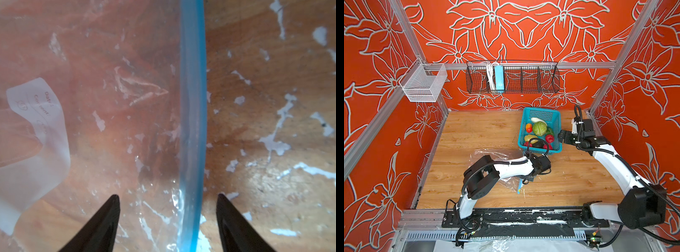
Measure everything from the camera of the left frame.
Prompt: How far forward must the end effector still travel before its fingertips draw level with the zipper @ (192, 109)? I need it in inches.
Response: 1.5

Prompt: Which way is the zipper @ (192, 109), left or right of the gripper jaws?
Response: right

